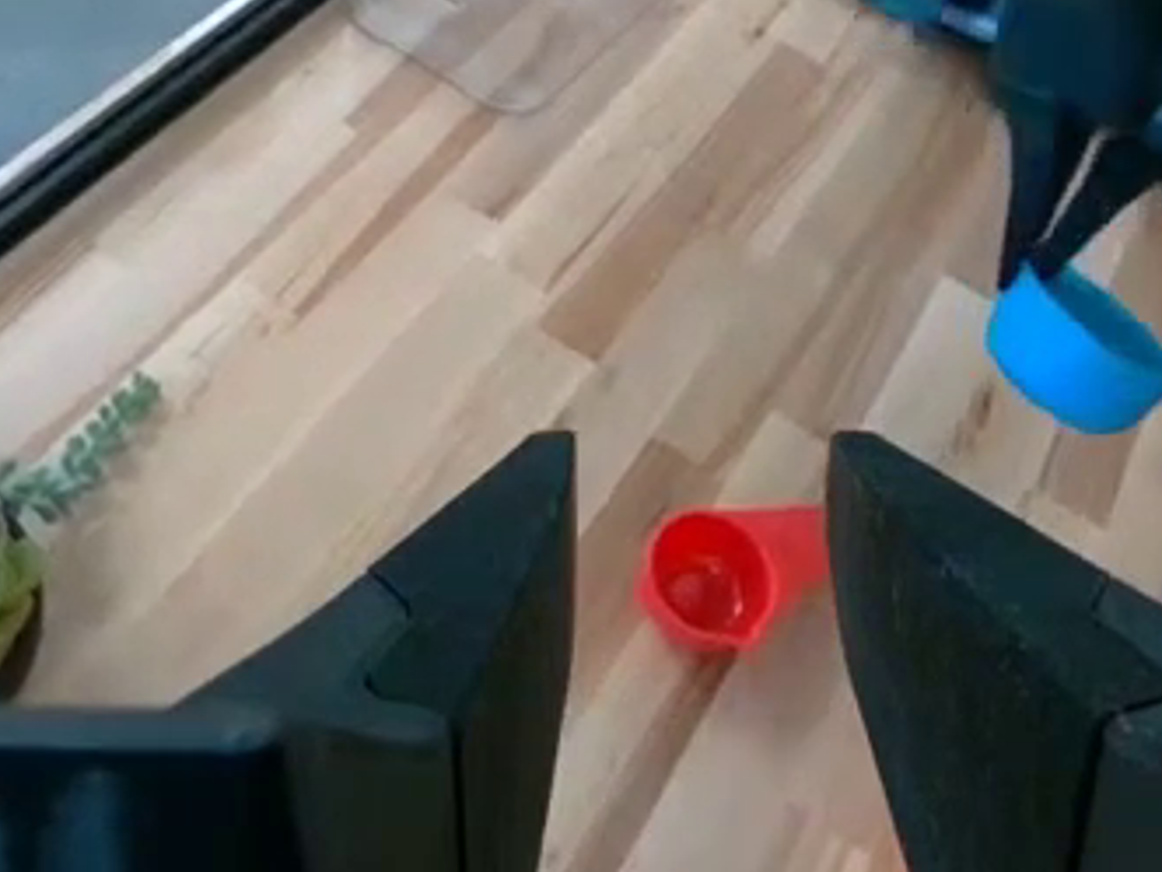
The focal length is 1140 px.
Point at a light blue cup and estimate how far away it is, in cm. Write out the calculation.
Position in the image: (1083, 362)
Edge pixels: (1012, 287), (1140, 416)
Size in the image = sqrt((1140 - 1012)^2 + (416 - 287)^2) = 182 px
True size ≈ 5.8 cm
Depth = focal length * true size / size in the image = 1140 * 5.8 / 182 = 36.3 cm
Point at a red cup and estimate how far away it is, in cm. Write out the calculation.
Position in the image: (733, 558)
Edge pixels: (730, 509), (736, 649)
Size in the image = sqrt((736 - 730)^2 + (649 - 509)^2) = 140 px
True size ≈ 6.1 cm
Depth = focal length * true size / size in the image = 1140 * 6.1 / 140 = 49.7 cm
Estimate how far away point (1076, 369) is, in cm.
36.5
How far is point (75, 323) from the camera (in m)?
0.550
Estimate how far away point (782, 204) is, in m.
0.673
